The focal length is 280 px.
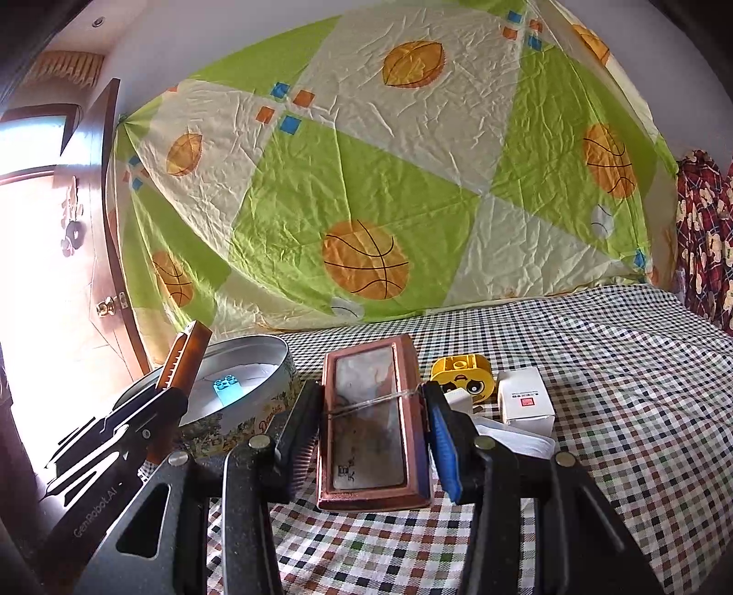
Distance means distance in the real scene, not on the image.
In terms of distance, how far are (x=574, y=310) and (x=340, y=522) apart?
0.443 m

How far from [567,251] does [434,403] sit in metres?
0.501

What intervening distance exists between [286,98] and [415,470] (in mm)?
635

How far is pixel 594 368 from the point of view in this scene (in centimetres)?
23.2

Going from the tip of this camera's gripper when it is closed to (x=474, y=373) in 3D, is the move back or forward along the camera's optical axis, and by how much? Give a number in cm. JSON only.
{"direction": "forward", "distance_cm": 10.9}

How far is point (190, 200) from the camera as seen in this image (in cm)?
53.0

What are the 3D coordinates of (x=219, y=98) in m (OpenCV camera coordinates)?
(-0.355, -0.513, 0.444)

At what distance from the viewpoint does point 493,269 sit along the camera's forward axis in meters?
0.474

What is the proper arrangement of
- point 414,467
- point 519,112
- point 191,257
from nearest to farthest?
point 414,467 → point 519,112 → point 191,257

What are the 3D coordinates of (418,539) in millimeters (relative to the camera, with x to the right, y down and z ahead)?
(29, 135, 127)

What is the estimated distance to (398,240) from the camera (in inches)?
19.18

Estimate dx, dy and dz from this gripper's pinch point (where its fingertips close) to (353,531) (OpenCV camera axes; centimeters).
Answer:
(-1.2, 10.2, 1.2)

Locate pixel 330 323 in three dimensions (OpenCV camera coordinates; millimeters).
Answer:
(-83, 17, 590)

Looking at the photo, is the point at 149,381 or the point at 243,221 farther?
the point at 243,221

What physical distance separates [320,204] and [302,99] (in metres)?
0.238

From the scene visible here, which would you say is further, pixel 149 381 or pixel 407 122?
pixel 407 122

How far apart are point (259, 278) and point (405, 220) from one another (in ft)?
1.080

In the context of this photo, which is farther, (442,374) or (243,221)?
(243,221)

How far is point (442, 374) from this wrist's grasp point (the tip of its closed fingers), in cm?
13.7

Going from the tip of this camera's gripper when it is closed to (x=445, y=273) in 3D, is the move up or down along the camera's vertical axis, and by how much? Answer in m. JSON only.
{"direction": "up", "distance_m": 0.113}

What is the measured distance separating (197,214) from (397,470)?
2.225 ft

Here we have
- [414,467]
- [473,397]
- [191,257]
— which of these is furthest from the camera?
[191,257]

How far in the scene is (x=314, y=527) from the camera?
0.149 meters

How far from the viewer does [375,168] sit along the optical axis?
1.485 ft

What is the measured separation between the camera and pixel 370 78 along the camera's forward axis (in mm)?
397

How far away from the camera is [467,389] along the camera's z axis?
0.801 feet

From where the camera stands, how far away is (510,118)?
0.374 metres
